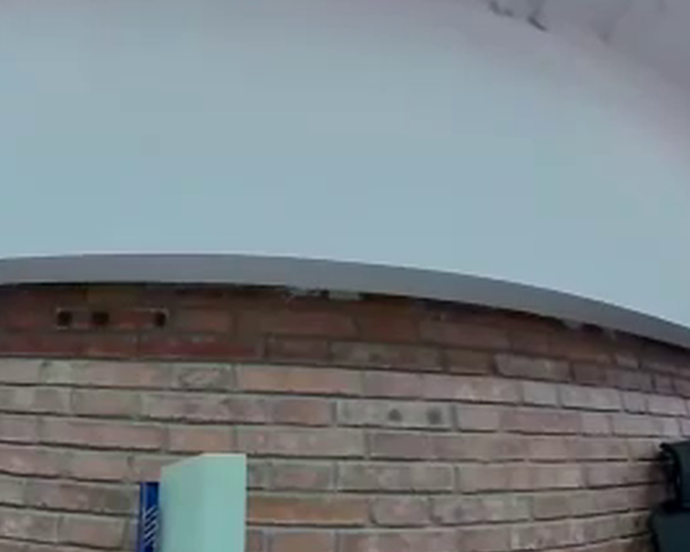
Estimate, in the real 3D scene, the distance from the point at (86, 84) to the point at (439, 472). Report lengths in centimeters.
109.3 cm
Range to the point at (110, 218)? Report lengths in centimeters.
60.6 cm
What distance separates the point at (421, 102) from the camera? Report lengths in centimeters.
104.7 cm
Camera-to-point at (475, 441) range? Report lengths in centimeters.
77.3 cm
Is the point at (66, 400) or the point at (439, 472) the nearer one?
the point at (66, 400)
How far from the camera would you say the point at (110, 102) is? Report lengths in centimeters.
76.3 cm
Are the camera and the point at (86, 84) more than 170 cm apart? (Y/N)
N
